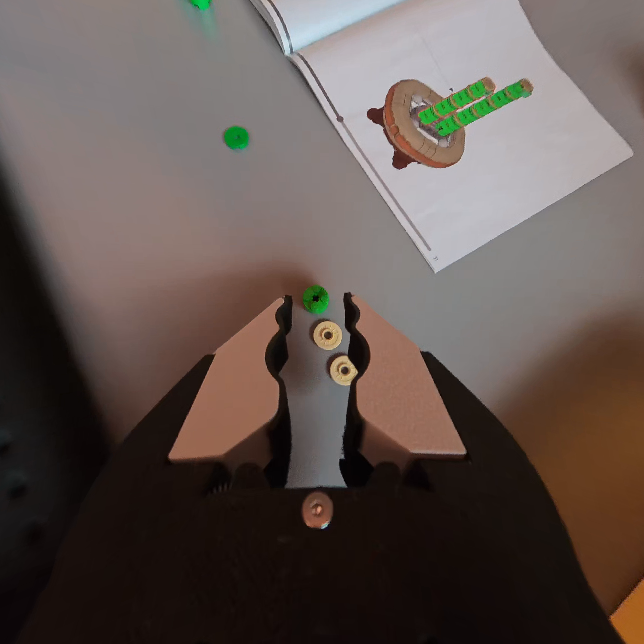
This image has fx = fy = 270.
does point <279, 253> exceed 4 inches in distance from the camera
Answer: yes
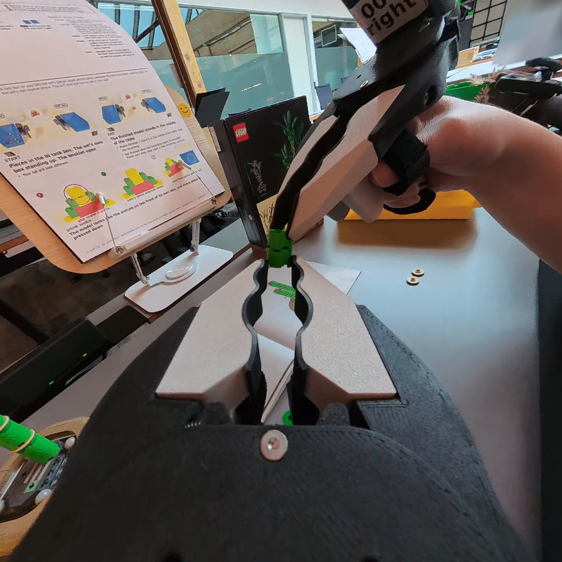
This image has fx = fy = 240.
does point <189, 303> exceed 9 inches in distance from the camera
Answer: yes
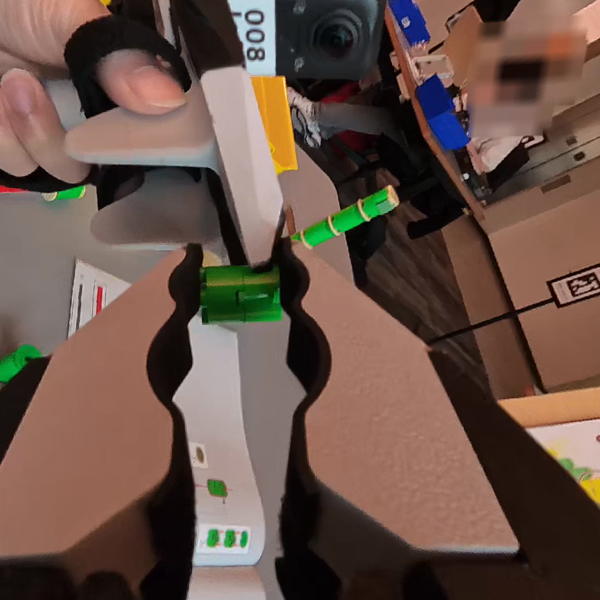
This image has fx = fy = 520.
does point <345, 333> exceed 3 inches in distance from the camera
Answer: yes
